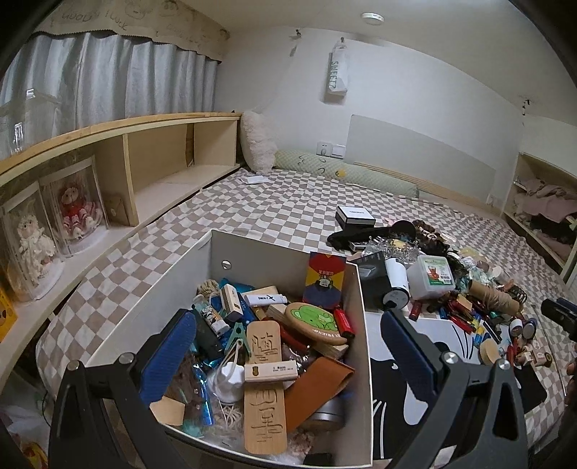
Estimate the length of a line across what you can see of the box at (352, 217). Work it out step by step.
Actual size ≈ 13.5 cm
Edges: (335, 217), (374, 217)
Size in the image = 374 - 335 = 39 px
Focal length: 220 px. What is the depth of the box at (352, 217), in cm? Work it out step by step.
Depth = focal length * actual size / size in the image = 220 * 13.5 / 39 = 76.2 cm
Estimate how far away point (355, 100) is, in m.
1.049
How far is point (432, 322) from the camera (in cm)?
39.3
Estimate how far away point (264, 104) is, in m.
1.159
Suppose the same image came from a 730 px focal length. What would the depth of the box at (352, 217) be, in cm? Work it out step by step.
Depth = focal length * actual size / size in the image = 730 * 13.5 / 39 = 252.7 cm
